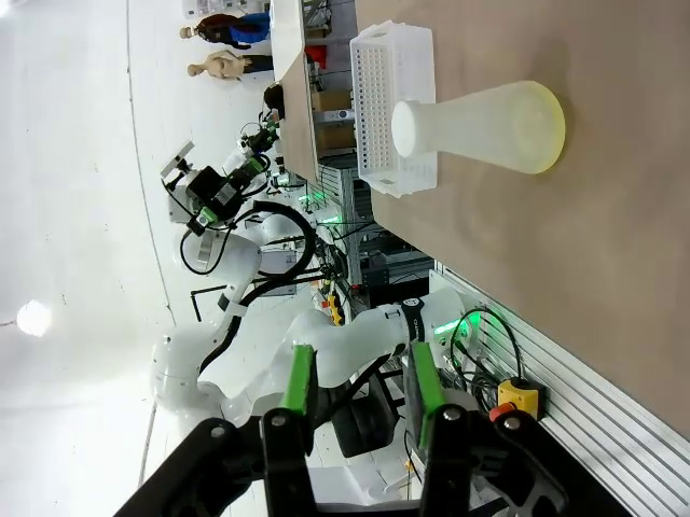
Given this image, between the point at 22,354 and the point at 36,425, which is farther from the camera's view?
the point at 22,354

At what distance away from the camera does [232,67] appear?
3520 millimetres

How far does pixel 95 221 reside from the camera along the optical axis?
3566mm

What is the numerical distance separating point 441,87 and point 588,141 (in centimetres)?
29.8

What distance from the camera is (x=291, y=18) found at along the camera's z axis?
1.561 m

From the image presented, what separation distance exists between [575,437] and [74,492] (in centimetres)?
359.4

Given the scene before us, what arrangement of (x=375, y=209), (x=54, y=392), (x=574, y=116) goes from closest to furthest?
(x=574, y=116), (x=375, y=209), (x=54, y=392)

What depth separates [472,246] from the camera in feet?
1.867

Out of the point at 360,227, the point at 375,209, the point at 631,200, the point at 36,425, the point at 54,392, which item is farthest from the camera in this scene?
the point at 54,392

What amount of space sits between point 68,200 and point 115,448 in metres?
2.574

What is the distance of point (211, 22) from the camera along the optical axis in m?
3.026

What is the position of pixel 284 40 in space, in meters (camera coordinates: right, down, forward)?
(-0.340, -1.220, 1.858)

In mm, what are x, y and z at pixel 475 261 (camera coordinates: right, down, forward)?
(195, -6, 567)

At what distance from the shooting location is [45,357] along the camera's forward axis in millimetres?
3696

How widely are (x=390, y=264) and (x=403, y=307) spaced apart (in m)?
1.399

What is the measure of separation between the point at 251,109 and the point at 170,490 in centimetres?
420.3

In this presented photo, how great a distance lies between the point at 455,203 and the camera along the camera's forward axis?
59.6 centimetres

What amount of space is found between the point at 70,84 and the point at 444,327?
428.4 cm

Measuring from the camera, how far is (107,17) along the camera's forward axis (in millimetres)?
2927

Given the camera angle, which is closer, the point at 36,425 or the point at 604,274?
the point at 604,274

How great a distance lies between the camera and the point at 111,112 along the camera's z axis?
3.288 m

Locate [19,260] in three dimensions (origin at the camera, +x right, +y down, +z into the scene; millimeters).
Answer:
(-3730, -57, 3334)
